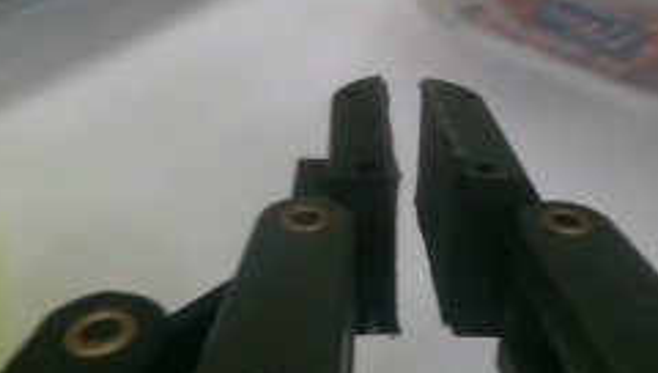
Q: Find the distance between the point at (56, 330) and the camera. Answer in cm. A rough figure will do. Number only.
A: 6
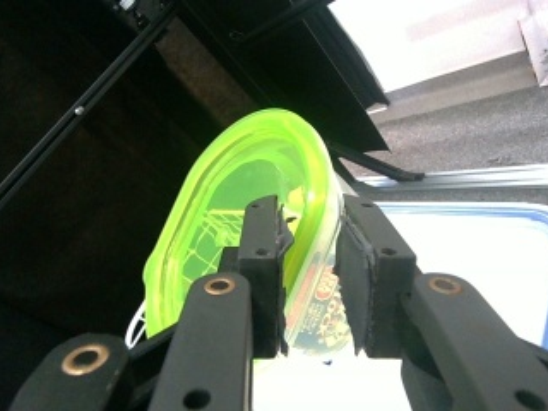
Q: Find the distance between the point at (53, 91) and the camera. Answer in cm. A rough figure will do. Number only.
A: 105
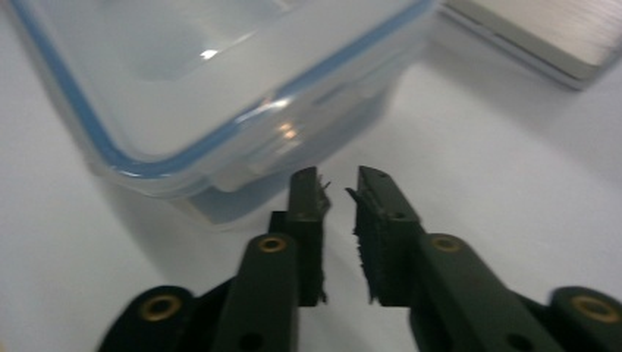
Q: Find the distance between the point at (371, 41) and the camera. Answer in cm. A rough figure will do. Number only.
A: 10
